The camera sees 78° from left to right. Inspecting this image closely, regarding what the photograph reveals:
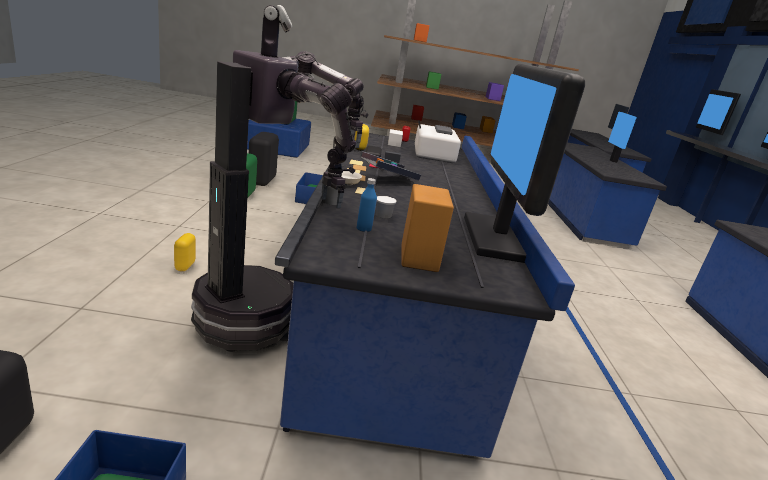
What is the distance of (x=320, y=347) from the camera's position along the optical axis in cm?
175.5

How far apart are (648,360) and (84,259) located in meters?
3.57

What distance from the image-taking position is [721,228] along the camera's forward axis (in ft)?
11.63

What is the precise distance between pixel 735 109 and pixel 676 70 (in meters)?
1.95

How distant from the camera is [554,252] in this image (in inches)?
172.17

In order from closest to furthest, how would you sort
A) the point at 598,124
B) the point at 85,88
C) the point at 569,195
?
the point at 569,195, the point at 85,88, the point at 598,124

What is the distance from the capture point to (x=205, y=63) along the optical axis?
28.531ft

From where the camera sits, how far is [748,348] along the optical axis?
10.353 feet

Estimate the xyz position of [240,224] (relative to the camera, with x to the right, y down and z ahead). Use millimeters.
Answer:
(-669, -72, 2203)

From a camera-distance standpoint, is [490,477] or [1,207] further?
[1,207]

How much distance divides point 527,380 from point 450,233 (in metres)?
1.02

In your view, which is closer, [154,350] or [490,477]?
[490,477]

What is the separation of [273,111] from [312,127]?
19.758 ft

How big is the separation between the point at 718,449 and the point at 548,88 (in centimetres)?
199.5

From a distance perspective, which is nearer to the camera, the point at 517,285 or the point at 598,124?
the point at 517,285

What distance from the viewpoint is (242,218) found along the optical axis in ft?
7.23

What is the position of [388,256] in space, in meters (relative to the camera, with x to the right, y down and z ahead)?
(0.017, 0.062, 1.787)

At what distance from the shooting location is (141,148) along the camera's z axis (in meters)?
5.26

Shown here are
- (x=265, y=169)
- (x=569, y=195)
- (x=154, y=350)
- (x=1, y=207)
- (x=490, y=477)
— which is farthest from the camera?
(x=569, y=195)

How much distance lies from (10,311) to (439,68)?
767.3 centimetres

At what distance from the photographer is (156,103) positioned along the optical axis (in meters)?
7.60

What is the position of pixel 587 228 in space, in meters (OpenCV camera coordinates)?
(2.030, -0.115, 4.712)

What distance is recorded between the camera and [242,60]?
2.03 m
